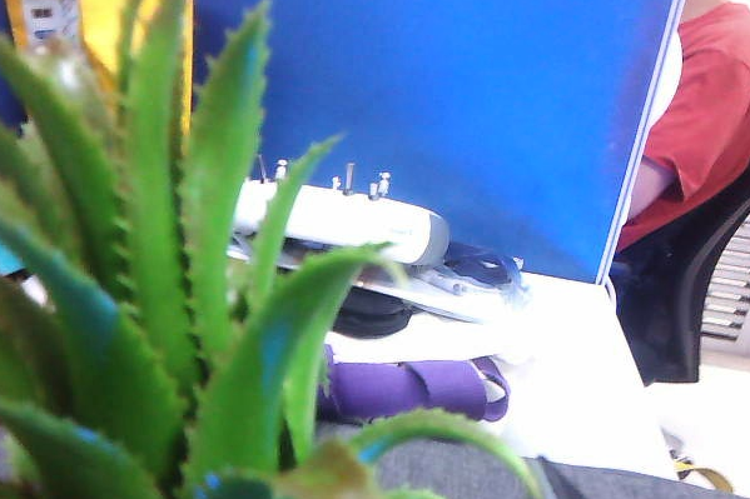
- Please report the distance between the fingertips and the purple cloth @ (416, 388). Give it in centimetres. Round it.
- The purple cloth @ (416, 388) is 24 centimetres away.
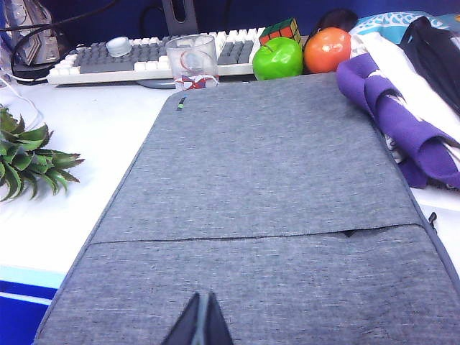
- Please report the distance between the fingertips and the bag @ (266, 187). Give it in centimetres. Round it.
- The bag is 23 centimetres away.
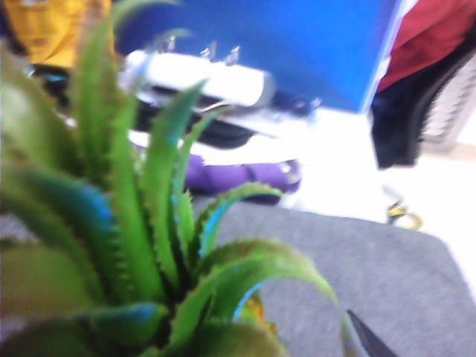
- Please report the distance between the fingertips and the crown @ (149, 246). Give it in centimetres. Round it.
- The crown @ (149, 246) is 3 centimetres away.
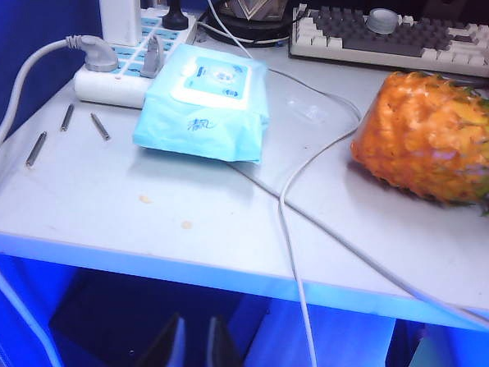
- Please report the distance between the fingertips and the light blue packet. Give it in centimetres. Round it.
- The light blue packet is 28 centimetres away.
